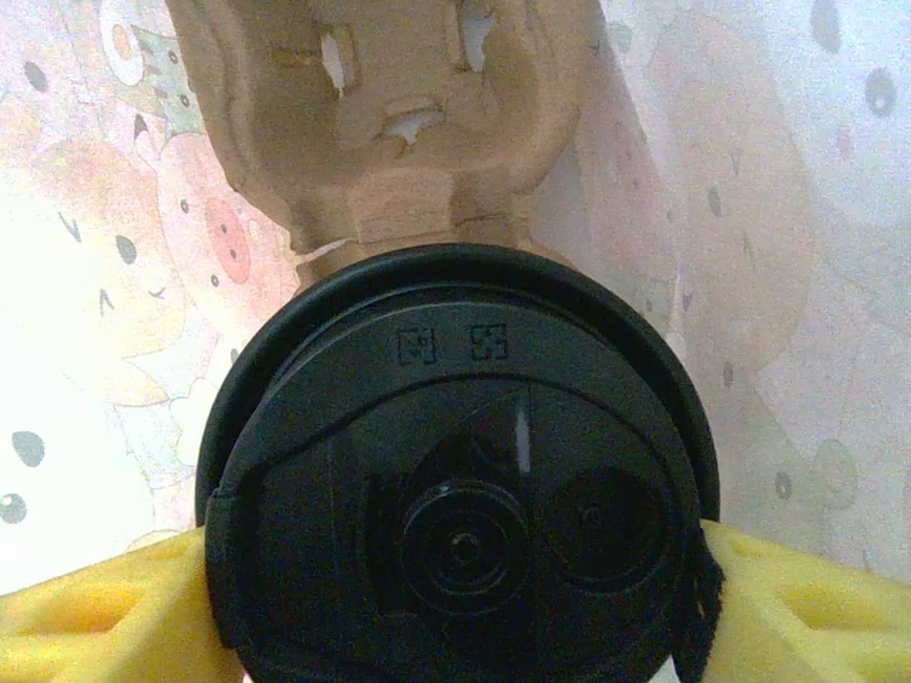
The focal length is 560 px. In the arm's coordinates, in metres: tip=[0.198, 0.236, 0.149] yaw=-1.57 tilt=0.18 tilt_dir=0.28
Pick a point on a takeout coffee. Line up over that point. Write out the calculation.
Takeout coffee: at (456, 484)
Going straight down, the gripper lands at: (457, 554)
Gap right in the picture ≈ 0.001 m
Gap up in the picture ≈ 0.019 m
Picture right, in the arm's axes = (cos(yaw), sin(yaw)) = (cos(-1.57), sin(-1.57)) = (0.001, -1.000)
Picture up, in the arm's axes = (-sin(yaw), cos(yaw)) = (1.000, 0.001)
Move = gap right × picture right + gap up × picture up = 0.001 × (0.001, -1.000) + 0.019 × (1.000, 0.001) = (0.019, -0.001) m
Target = tip + move = (0.198, 0.236) + (0.019, -0.001) = (0.217, 0.235) m
Length of the move = √(0.019² + (-0.001)²) = 0.019 m
Lined up before the move (within 0.02 m)? 0.019 < 0.02, so yes
